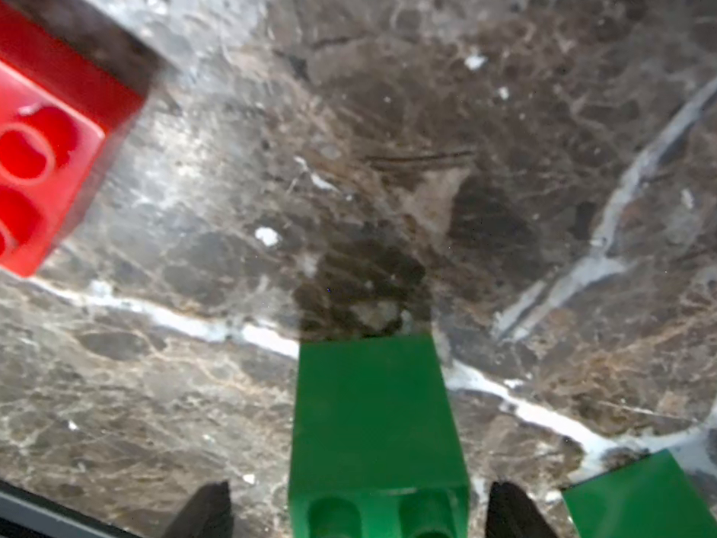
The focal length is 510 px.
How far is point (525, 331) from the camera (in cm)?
12.2
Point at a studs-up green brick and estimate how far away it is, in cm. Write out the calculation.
Pixel: (379, 475)
Edges: (289, 488), (467, 475)
Size in pixels = sqrt((467 - 289)^2 + (488 - 475)^2) = 178 px
Real size: about 3.0 cm
Depth = focal length * real size / size in pixels = 510 * 3.0 / 178 = 8.6 cm
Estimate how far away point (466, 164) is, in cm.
10.4
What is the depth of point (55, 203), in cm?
8.4
